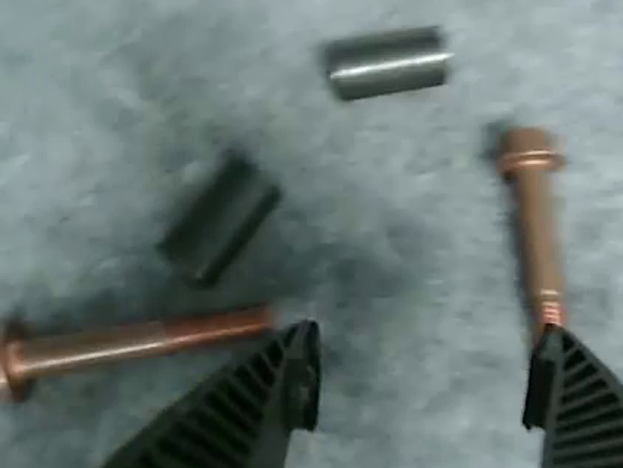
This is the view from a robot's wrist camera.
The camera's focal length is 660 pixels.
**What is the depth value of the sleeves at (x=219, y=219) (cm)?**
Looks like 17.7 centimetres.

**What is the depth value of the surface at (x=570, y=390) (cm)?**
Looks like 10.3 centimetres.

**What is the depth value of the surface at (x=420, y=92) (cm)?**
Looks like 19.9 centimetres.

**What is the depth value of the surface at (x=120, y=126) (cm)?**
Looks like 20.2 centimetres.

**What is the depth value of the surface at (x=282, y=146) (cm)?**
Looks like 19.6 centimetres.

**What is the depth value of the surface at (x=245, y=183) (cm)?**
Looks like 17.9 centimetres.

